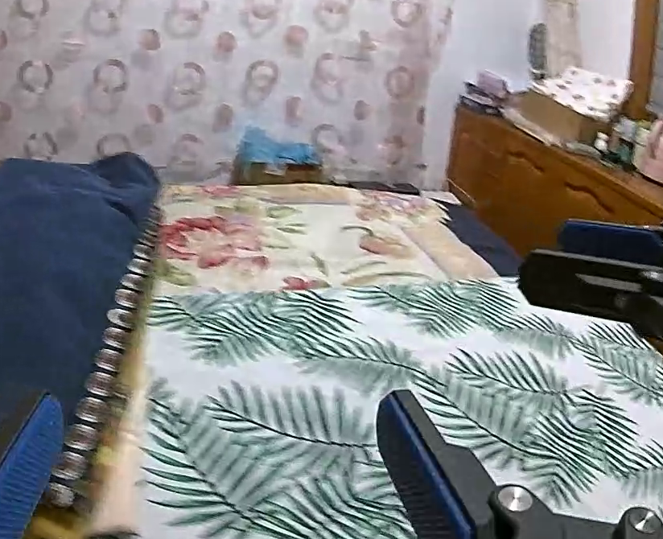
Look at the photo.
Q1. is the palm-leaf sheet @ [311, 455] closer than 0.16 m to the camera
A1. nope

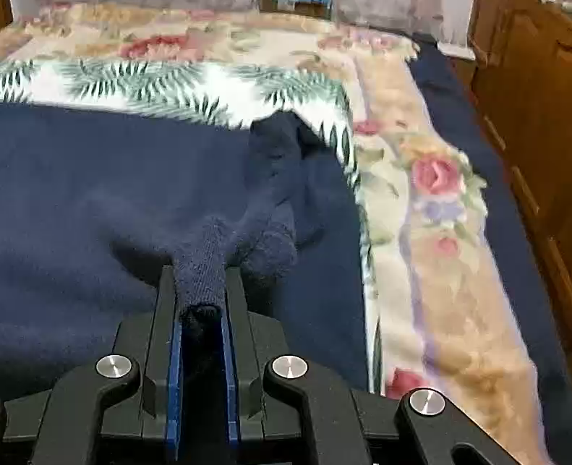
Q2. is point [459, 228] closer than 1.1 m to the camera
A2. yep

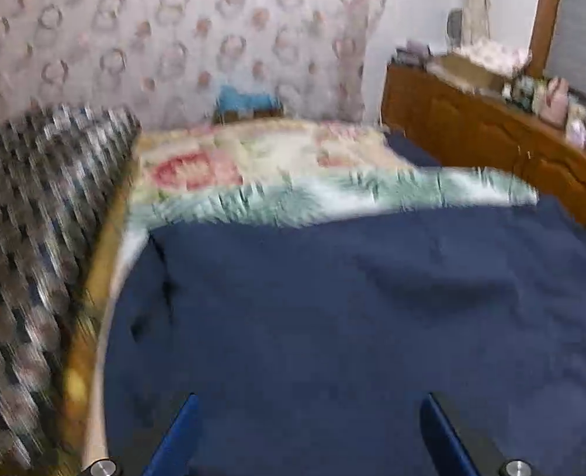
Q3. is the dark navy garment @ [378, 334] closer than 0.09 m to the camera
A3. nope

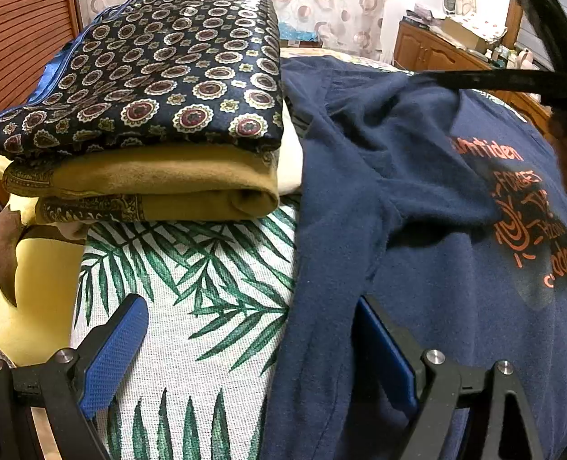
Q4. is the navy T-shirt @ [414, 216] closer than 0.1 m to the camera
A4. nope

